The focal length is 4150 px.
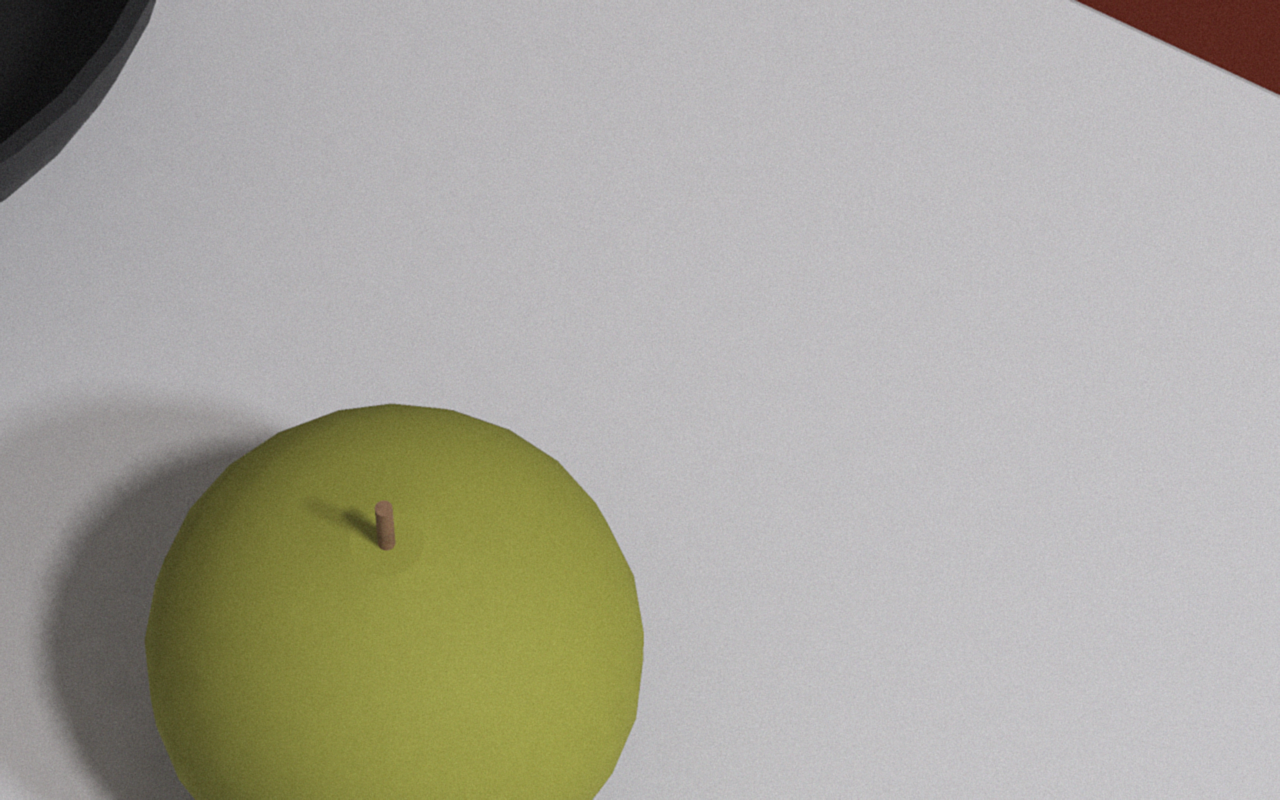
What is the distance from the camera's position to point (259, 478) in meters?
0.597

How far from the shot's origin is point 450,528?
0.587m

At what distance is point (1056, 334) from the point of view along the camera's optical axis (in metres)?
0.683

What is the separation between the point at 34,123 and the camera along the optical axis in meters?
0.640

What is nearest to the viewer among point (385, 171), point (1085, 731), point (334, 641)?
point (334, 641)

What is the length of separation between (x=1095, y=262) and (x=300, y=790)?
18.0 centimetres

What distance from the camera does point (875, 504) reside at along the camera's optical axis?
666 millimetres

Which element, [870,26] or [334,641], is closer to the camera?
[334,641]

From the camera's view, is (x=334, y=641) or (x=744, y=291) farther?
(x=744, y=291)

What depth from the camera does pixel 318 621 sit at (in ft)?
1.905

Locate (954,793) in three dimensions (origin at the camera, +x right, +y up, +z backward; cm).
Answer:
(4.9, -6.1, -64.1)

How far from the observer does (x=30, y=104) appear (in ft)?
2.260

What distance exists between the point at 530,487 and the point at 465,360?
85mm

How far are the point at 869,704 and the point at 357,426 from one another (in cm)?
10.0

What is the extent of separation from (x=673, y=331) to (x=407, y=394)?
0.148 feet

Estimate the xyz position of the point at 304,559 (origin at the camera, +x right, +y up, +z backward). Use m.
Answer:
(-0.047, -0.023, -0.585)

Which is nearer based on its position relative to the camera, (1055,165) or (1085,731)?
(1085,731)

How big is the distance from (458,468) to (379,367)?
87 millimetres

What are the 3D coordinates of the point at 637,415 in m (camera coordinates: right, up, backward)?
(0.000, -0.003, -0.674)

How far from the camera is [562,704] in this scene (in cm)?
58.9

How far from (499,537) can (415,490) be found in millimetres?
14

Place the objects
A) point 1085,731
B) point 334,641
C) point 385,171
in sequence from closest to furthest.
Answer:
point 334,641
point 1085,731
point 385,171

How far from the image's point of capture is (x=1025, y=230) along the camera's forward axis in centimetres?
69.3
